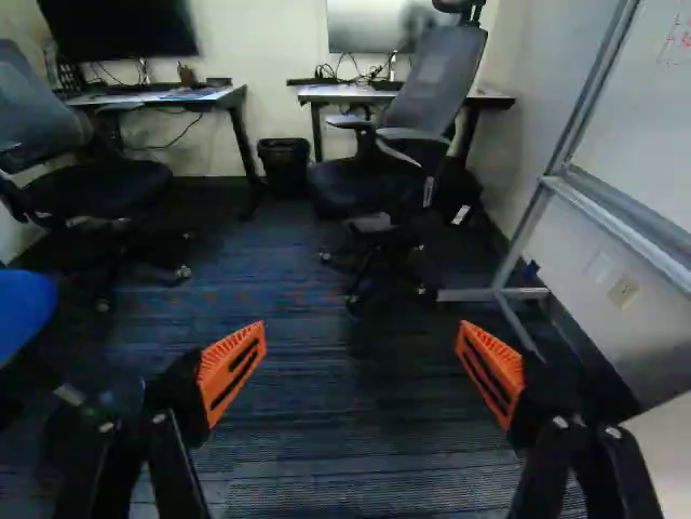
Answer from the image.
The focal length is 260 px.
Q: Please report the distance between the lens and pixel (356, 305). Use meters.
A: Roughly 1.285m.
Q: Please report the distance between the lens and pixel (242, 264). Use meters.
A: Roughly 1.508m.
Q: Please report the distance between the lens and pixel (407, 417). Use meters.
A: Roughly 0.909m.
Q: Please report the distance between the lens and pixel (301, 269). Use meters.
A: Roughly 1.480m.
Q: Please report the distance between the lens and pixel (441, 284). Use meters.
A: Roughly 1.383m.
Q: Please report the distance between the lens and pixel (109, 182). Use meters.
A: Roughly 1.102m.
